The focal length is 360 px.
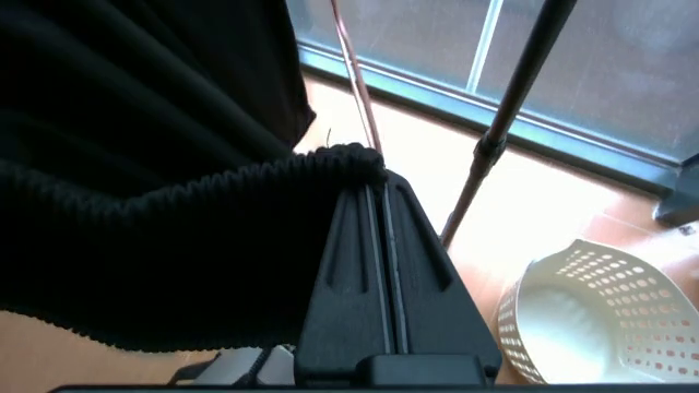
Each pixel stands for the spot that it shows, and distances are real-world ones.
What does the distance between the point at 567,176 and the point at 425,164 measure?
1.497ft

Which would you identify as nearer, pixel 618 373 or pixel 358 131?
pixel 618 373

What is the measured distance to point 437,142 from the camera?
1.240m

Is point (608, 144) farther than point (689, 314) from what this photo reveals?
Yes

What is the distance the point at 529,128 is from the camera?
1.172 metres

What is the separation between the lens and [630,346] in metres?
0.873

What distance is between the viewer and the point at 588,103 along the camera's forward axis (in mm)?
1041

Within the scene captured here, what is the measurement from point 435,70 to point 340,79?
1.207ft

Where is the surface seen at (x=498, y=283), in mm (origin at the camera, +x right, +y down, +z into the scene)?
(464, 255, 1071)

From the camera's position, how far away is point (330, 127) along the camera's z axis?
134.3cm

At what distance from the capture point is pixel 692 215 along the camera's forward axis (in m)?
0.915

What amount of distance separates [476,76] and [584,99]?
1.090ft

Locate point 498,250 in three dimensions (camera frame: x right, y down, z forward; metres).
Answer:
(0.474, 0.158, 1.095)

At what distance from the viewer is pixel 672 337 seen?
2.636ft

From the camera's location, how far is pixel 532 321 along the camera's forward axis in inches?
39.18

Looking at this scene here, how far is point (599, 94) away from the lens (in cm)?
99.4

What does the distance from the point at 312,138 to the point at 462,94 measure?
1.878 ft

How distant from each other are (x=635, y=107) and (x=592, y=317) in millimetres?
606

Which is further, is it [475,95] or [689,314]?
[475,95]

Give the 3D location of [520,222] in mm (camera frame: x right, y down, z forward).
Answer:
(550, 70, 1110)

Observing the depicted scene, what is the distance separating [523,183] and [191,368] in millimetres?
1138
